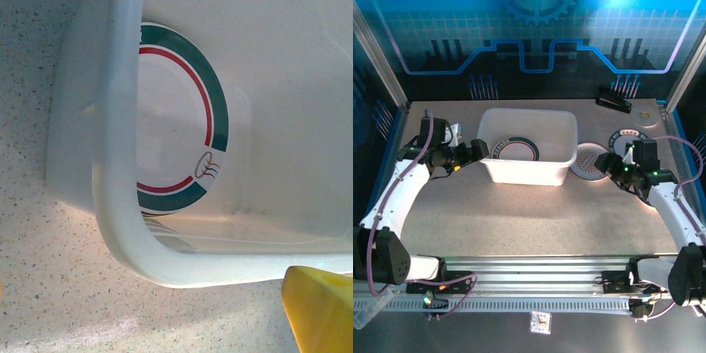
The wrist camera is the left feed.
The green-and-red-ringed plate located at (179, 124) is located 23 cm from the end effector's fingertips.
